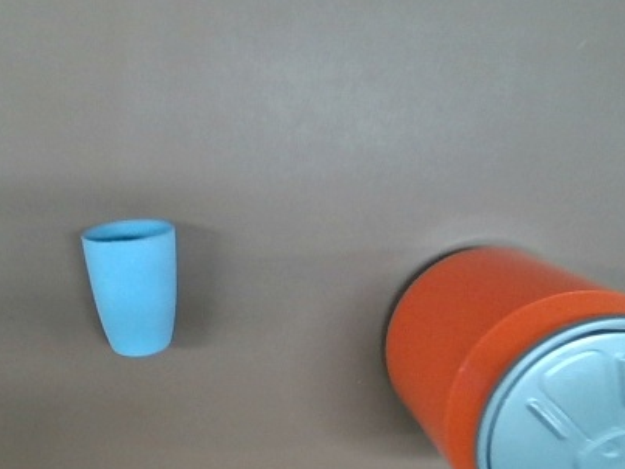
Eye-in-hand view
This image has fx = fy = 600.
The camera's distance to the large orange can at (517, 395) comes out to 377 mm.
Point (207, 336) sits 552 mm from the camera.
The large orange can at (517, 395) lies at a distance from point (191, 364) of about 300 mm.
